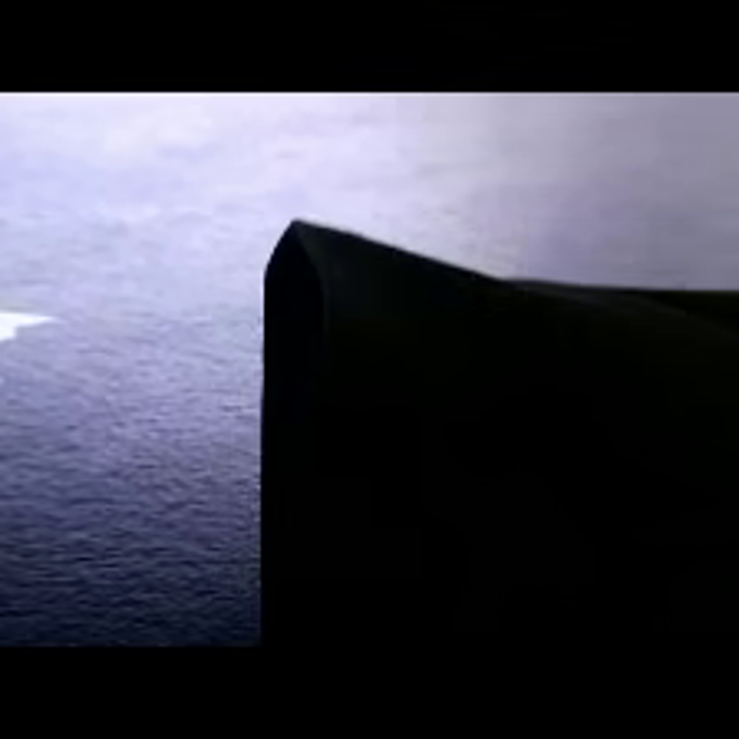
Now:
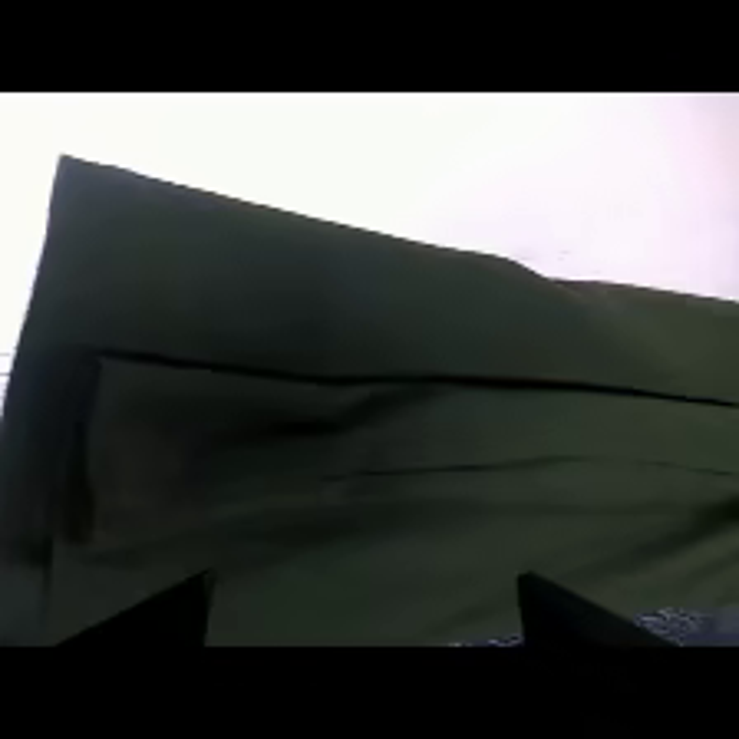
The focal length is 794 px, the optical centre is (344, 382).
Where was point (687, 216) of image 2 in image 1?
out of view
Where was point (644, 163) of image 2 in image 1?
out of view
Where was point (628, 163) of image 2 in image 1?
out of view
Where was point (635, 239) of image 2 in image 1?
out of view
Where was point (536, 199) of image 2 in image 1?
out of view
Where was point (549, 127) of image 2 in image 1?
out of view
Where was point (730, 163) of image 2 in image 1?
out of view
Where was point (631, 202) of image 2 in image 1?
out of view
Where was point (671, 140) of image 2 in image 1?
out of view
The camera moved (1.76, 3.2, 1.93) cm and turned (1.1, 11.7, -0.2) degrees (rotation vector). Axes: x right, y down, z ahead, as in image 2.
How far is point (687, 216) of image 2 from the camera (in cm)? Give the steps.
Same point in image 1: out of view, so can't triangulate
Depth by eye: about 36.6 cm
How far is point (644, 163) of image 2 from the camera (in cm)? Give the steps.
Same point in image 1: out of view, so can't triangulate
Depth by eye: about 34.2 cm
